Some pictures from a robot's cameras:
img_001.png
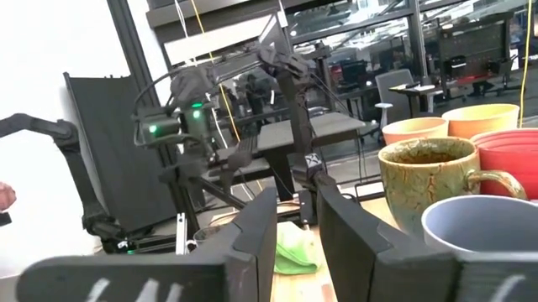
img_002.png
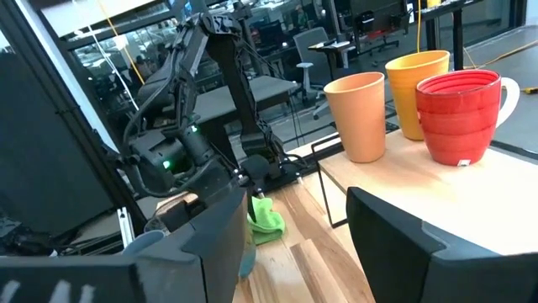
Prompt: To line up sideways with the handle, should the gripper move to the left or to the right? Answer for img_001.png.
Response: right

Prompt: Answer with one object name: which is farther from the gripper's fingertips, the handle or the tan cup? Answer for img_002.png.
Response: the handle

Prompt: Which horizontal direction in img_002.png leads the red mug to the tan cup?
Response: left

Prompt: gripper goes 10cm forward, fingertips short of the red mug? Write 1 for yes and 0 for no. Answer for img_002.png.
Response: 1

